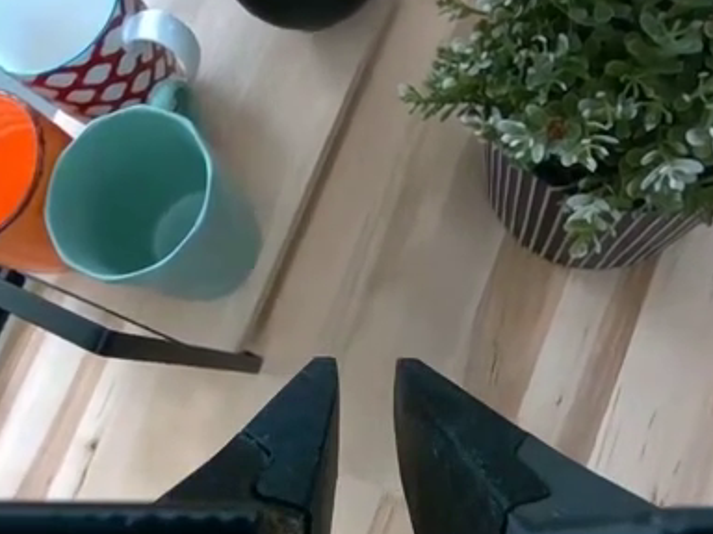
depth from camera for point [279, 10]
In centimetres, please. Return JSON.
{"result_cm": 33.5}
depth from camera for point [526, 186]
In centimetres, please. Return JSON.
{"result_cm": 29.9}
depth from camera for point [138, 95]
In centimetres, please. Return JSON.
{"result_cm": 34.0}
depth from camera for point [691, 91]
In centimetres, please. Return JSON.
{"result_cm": 20.1}
